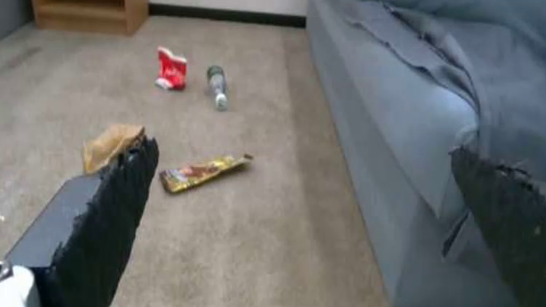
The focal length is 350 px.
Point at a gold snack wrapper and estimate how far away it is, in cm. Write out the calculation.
Location: (176, 180)
Edge pixels: (162, 183), (249, 162)
Span in the image = √((249 - 162)² + (183 - 162)²) = 89 px
Real span ≈ 22.0 cm
Distance = focal length × real span / span in the image = 350 × 22.0 / 89 = 86.5 cm
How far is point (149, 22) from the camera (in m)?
1.732
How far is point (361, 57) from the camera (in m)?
0.697
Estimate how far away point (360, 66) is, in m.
0.700
